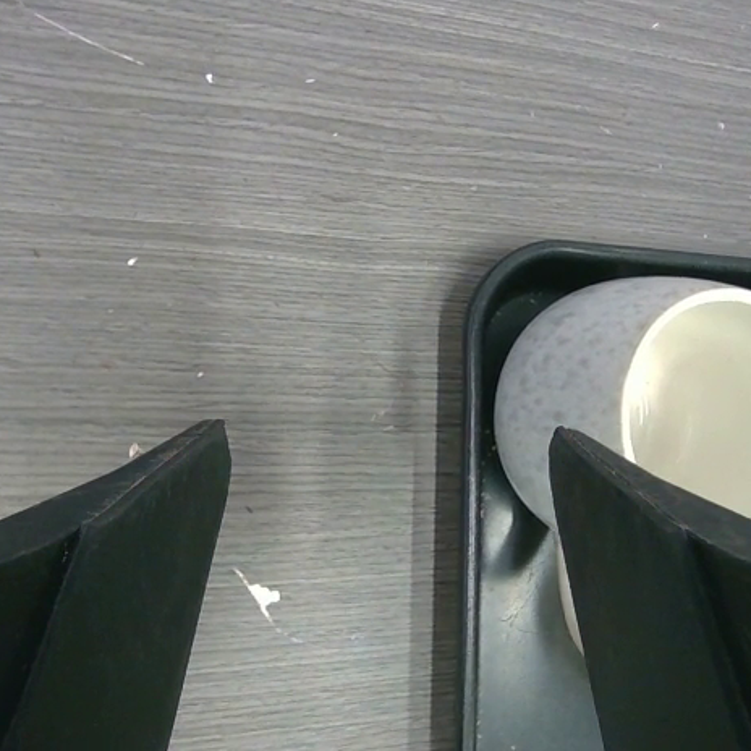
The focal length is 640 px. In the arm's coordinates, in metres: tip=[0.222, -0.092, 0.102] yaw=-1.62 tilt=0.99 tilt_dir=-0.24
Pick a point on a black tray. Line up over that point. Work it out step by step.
Black tray: at (528, 701)
Where the gripper would land: (322, 429)
Gap right in the picture ≈ 0.085 m
Gap up in the picture ≈ -0.108 m
Picture right, in the arm's axes = (cos(yaw), sin(yaw)) = (cos(-1.62), sin(-1.62)) = (-0.049, -0.999)
Picture up, in the arm's axes = (-sin(yaw), cos(yaw)) = (0.999, -0.049)
Move = gap right × picture right + gap up × picture up = 0.085 × (-0.049, -0.999) + (-0.108) × (0.999, -0.049) = (-0.112, -0.080) m
Goal = tip + move = (0.222, -0.092) + (-0.112, -0.080) = (0.110, -0.172) m
Distance to move = √((-0.112)² + (-0.080)²) = 0.138 m
Lined up already (within 0.02 m)? 0.138 ≥ 0.02, so no
